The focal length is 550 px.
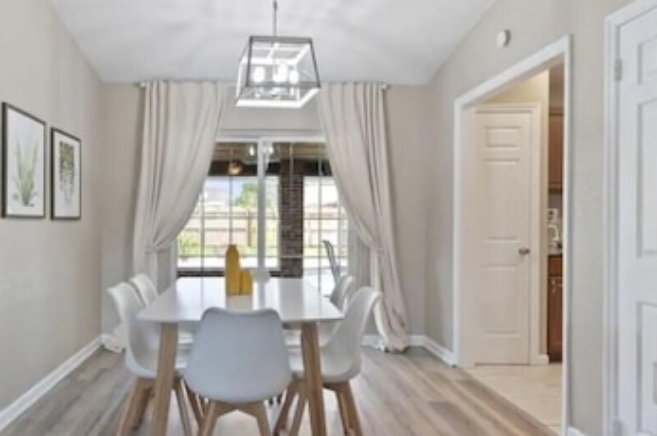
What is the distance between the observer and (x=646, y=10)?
261 centimetres

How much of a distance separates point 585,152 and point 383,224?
2262 millimetres

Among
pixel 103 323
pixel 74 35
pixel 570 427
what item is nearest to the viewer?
pixel 570 427

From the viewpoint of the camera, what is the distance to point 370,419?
10.5ft

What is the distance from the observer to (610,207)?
9.17ft

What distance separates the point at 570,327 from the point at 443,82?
253cm

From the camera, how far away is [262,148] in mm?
5185

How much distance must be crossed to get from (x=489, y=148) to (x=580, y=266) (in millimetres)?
1785

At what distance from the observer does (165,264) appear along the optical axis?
4959mm

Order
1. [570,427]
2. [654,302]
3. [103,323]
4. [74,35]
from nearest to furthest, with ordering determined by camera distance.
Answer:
[654,302], [570,427], [74,35], [103,323]

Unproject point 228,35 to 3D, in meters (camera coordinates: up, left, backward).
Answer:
(1.40, 0.79, -4.21)

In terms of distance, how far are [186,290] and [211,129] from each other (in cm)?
211

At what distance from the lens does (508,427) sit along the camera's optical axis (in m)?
3.23

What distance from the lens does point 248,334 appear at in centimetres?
206

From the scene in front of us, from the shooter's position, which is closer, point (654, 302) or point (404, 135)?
point (654, 302)

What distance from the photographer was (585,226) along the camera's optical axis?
300 cm

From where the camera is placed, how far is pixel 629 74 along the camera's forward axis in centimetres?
271

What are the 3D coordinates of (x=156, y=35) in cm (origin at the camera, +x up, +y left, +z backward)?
(140, 134, -414)

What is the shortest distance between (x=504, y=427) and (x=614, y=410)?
0.65 metres

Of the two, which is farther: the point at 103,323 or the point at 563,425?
the point at 103,323

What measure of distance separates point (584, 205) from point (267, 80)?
1730 mm

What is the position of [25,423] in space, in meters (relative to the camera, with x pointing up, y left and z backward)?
(-1.14, 1.69, -2.80)

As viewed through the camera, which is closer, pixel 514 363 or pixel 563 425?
pixel 563 425
